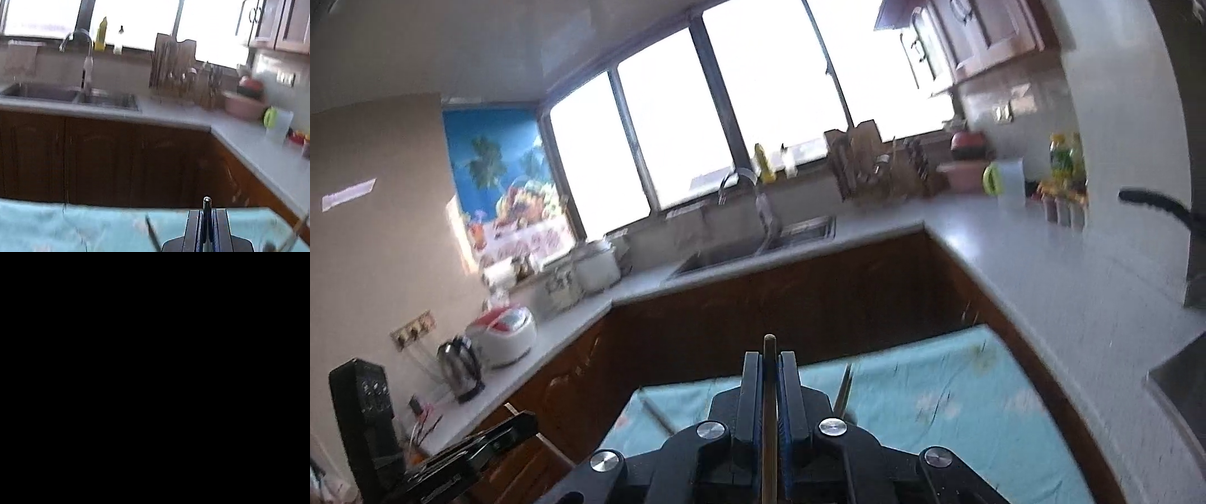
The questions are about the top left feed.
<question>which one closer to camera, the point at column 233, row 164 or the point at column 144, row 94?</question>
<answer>the point at column 233, row 164</answer>
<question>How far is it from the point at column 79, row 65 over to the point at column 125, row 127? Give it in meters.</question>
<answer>Around 0.69 meters, point to point.</answer>
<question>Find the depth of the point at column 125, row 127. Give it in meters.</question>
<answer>About 1.28 meters from the camera.</answer>
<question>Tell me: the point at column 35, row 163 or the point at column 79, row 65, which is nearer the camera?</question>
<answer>That's the point at column 35, row 163.</answer>
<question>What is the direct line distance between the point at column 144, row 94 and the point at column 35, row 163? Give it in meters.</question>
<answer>Best guess: 0.87 meters.</answer>
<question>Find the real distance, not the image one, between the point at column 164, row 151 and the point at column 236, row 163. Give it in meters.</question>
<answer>Somewhere around 0.40 meters.</answer>
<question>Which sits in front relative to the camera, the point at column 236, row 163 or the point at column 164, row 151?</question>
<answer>The point at column 236, row 163 is closer to the camera.</answer>
